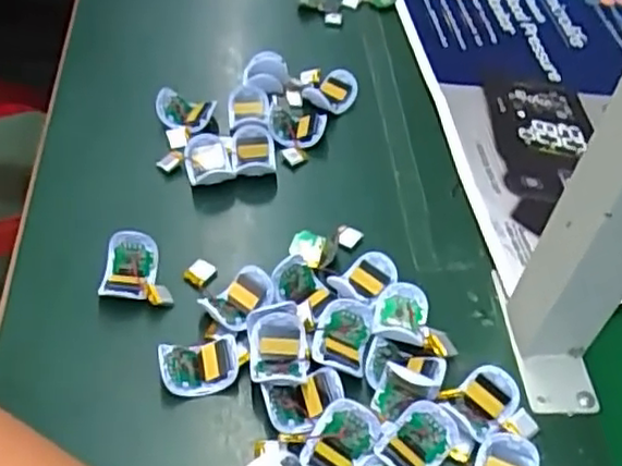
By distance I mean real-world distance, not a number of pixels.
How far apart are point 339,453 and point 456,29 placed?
0.407 meters

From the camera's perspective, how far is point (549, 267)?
37.5cm

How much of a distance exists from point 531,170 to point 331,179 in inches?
5.82

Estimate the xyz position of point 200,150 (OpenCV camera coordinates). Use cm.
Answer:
(-7.7, -5.8, 50.4)

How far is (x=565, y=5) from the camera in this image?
68.7 cm

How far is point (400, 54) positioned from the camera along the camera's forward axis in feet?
1.955

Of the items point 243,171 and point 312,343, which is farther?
point 243,171

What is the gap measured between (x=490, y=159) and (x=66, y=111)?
31.9 cm

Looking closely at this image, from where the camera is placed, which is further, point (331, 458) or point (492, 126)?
point (492, 126)

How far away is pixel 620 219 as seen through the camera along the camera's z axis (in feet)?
1.049

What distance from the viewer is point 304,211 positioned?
49.2cm

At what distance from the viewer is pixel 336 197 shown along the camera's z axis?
49.3 centimetres

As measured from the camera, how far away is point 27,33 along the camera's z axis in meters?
0.946

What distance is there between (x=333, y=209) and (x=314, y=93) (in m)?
0.109

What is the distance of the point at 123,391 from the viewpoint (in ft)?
1.296

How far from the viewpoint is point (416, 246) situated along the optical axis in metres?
0.472

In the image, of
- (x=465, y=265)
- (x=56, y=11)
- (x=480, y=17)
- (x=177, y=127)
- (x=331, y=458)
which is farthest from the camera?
(x=56, y=11)

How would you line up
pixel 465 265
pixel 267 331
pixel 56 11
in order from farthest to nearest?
pixel 56 11 → pixel 465 265 → pixel 267 331

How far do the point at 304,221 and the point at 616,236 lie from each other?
8.49 inches

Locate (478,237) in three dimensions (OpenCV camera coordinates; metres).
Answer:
(0.110, 0.003, 0.471)

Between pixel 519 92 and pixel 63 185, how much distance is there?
1.185 feet

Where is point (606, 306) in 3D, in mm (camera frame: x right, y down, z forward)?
(153, 38, 375)
